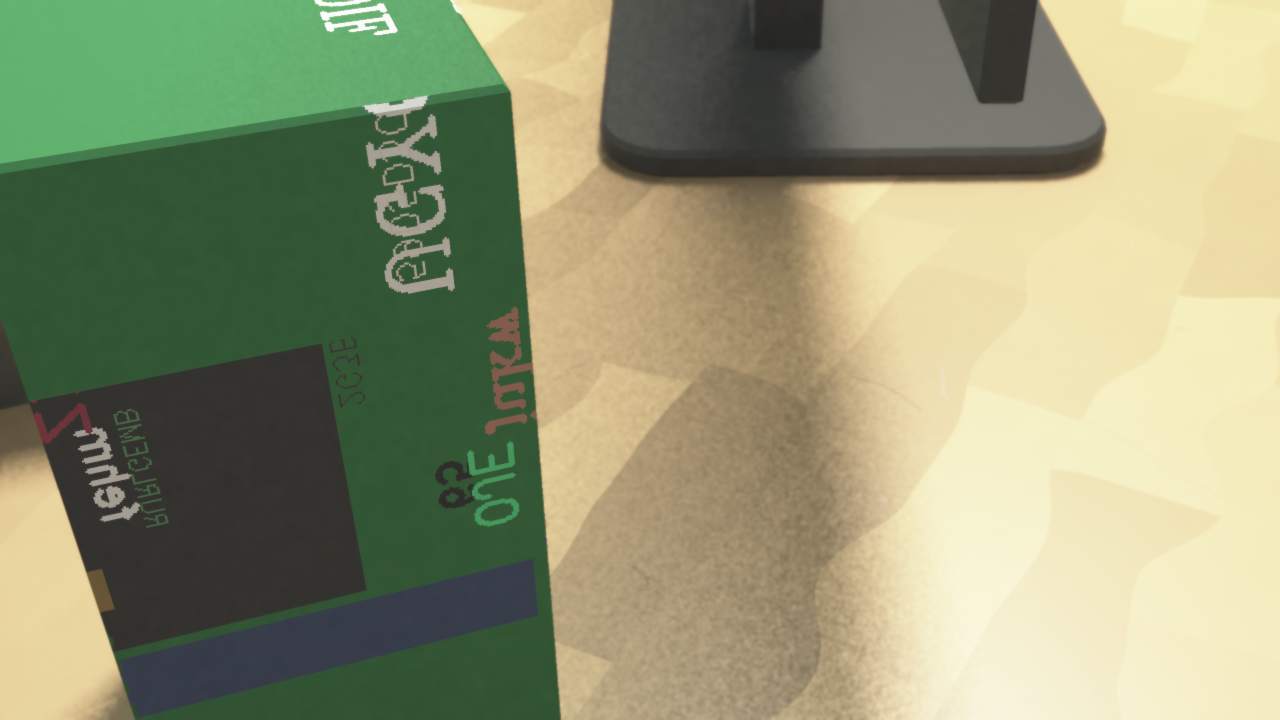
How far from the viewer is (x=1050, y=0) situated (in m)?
0.590

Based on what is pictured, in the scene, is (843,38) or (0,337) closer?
(0,337)

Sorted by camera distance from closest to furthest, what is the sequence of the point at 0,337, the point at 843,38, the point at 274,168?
1. the point at 274,168
2. the point at 0,337
3. the point at 843,38

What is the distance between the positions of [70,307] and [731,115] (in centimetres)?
34.3

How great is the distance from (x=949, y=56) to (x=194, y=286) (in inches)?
15.84

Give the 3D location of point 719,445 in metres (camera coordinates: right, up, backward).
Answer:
(0.020, -0.021, -0.356)

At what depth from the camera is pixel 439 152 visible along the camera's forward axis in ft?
0.559

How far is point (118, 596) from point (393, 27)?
0.083 metres

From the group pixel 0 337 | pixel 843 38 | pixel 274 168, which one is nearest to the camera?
pixel 274 168

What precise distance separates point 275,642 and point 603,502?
143 millimetres

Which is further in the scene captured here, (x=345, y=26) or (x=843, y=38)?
(x=843, y=38)

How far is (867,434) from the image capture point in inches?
14.12

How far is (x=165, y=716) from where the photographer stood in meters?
0.205

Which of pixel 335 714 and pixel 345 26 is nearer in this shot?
pixel 345 26

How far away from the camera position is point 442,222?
0.176 meters

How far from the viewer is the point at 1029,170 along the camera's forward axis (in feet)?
1.526

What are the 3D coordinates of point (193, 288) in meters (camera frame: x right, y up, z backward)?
(-0.053, 0.008, -0.170)

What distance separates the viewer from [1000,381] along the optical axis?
0.376 meters

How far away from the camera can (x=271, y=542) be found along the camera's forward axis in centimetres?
19.4

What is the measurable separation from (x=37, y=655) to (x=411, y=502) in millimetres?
149

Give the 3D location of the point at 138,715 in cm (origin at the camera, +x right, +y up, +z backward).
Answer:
(-7.1, -5.0, -20.3)

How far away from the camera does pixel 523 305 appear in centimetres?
18.6
